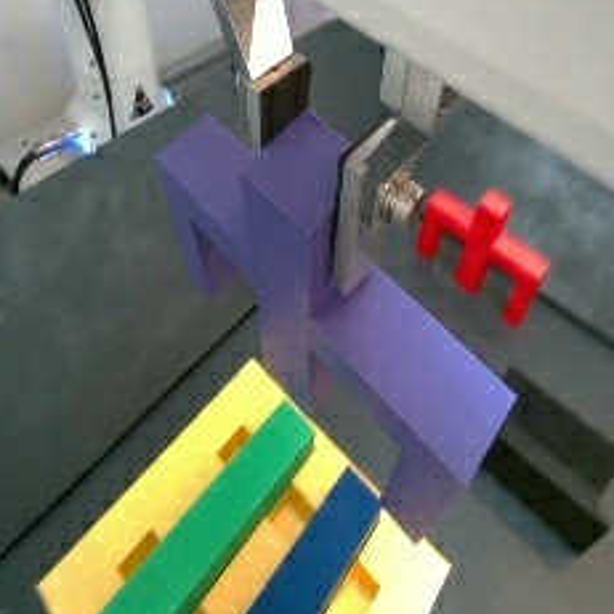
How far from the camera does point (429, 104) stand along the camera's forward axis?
3.90 inches

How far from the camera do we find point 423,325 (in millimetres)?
149

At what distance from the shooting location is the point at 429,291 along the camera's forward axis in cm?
57.8

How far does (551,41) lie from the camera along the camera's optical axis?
5.9 centimetres

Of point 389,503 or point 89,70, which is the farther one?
point 89,70

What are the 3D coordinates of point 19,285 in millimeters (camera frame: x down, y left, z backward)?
(-15, 271, -378)

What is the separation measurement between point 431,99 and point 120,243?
1.331 feet

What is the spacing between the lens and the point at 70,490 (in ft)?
1.320

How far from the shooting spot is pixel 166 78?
961mm

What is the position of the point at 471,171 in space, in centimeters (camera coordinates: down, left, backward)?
(-15.0, -24.3, -62.5)

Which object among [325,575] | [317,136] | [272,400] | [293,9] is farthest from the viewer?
[293,9]

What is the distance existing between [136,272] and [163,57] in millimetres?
682

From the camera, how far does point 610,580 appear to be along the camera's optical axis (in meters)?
0.395

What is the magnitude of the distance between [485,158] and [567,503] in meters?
0.375

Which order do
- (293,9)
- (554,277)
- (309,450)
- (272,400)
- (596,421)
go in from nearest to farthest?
1. (309,450)
2. (272,400)
3. (596,421)
4. (554,277)
5. (293,9)

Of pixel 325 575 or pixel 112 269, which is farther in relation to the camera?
pixel 112 269

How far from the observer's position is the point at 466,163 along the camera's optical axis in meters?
0.628

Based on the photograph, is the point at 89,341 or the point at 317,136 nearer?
the point at 317,136

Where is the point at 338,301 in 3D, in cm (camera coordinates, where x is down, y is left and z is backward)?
(-0.1, -1.1, -15.2)

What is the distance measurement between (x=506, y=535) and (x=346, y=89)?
0.481 m

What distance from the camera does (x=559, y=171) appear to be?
57.4 centimetres

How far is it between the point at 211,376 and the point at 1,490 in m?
0.216

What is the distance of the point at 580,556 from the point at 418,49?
46.1cm
